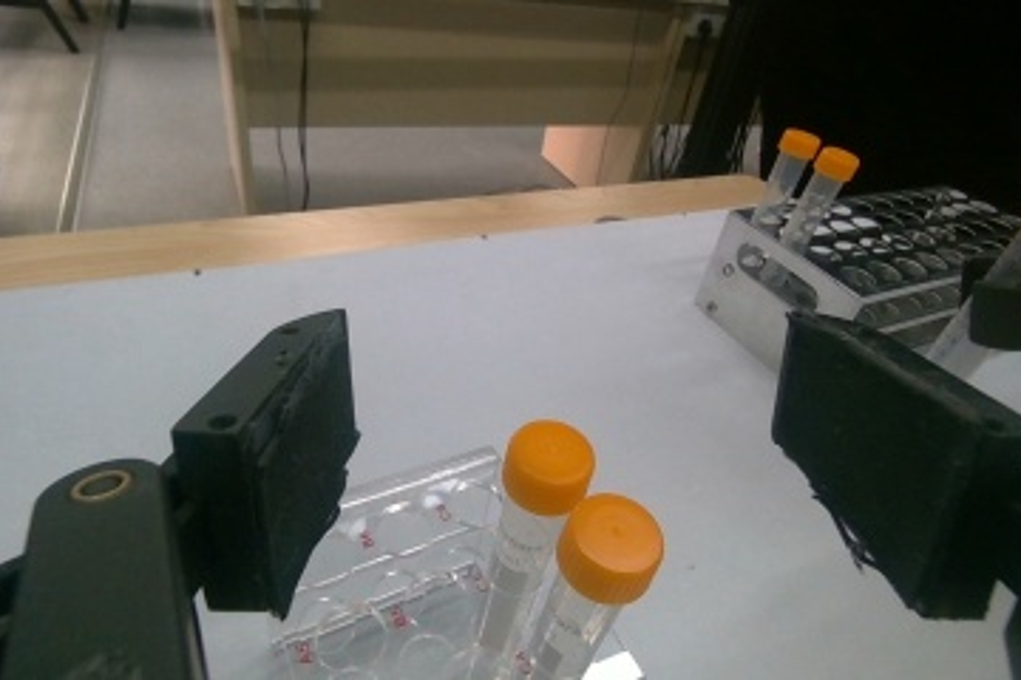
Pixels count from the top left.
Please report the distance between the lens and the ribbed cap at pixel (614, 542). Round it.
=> 0.13 m
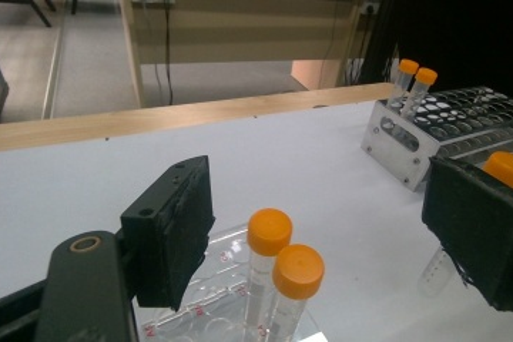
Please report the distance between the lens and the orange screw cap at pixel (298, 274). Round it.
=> 0.12 m
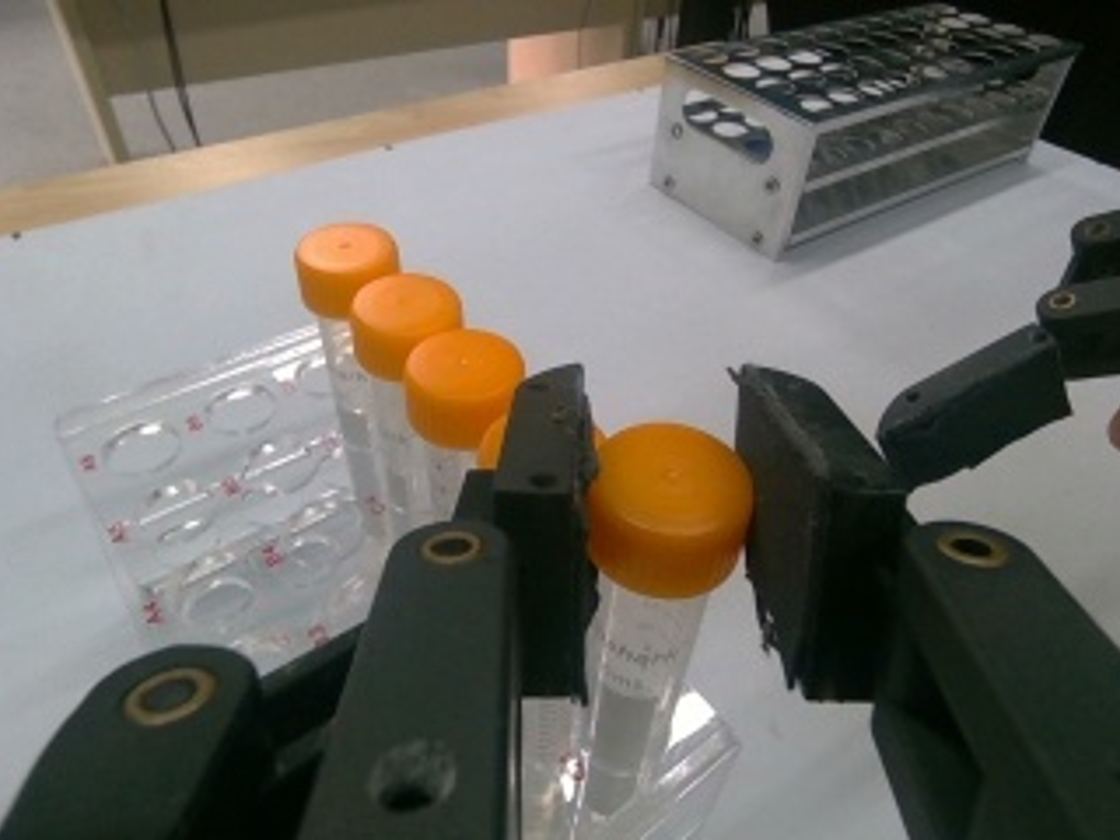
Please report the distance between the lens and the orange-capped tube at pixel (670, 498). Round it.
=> 0.09 m
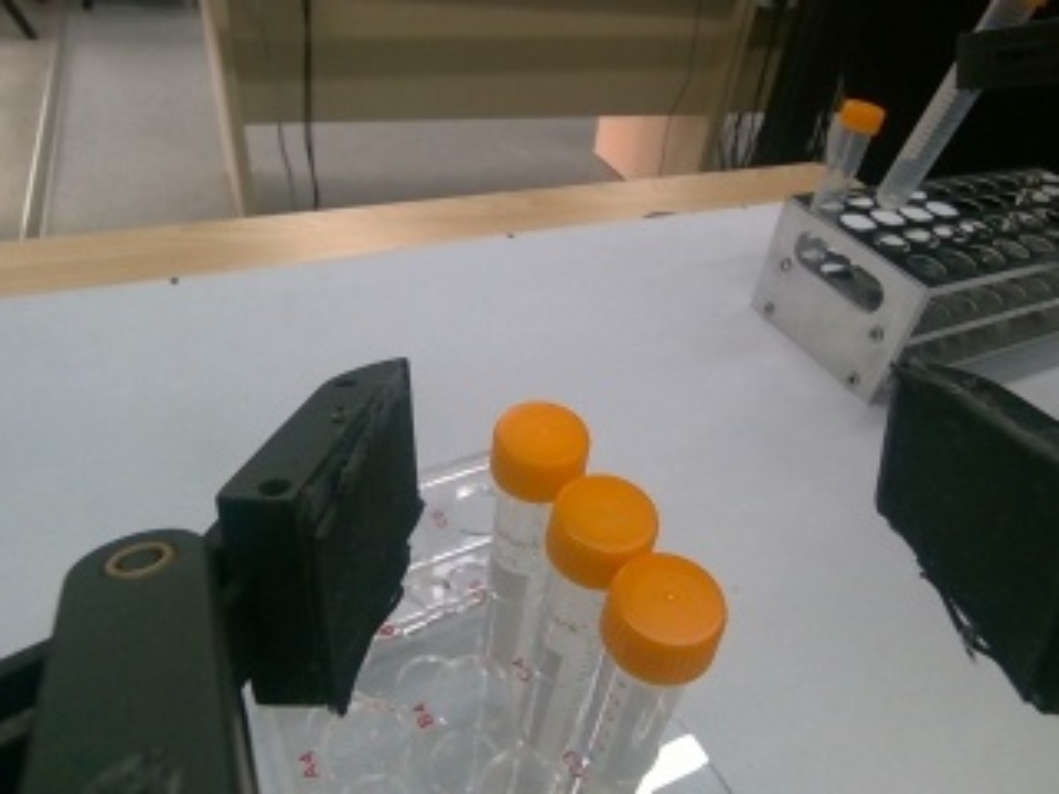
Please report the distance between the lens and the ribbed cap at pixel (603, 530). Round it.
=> 0.13 m
